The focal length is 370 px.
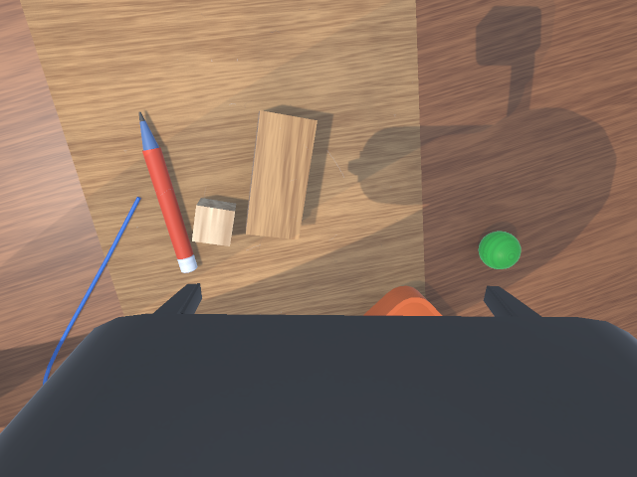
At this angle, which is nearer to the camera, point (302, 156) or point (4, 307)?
point (302, 156)

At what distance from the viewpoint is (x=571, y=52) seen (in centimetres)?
35.8

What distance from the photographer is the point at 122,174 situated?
321 millimetres

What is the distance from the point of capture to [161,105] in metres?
0.311

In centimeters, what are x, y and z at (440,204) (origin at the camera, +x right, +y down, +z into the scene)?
(12.5, -3.5, 38.2)

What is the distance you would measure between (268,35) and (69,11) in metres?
0.149

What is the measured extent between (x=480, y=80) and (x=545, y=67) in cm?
6.9

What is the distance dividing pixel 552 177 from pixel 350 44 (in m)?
0.254

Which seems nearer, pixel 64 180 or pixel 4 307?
pixel 64 180

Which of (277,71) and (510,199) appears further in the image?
(510,199)

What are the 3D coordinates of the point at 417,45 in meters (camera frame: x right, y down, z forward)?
(0.088, -0.172, 0.332)

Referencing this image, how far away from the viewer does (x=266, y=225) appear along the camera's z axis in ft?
1.027

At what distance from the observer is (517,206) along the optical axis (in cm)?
39.9

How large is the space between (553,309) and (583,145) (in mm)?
193

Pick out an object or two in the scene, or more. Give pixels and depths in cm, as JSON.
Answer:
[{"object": "block", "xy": [280, 175], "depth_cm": 30.3}, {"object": "marker", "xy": [167, 199], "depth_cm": 32.0}, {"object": "cube", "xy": [213, 222], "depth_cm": 31.5}, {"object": "ball", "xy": [500, 249], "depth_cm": 36.9}]

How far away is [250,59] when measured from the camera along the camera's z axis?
0.312 m

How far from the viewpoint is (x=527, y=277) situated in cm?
42.9

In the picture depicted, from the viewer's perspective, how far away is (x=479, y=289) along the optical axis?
422 mm
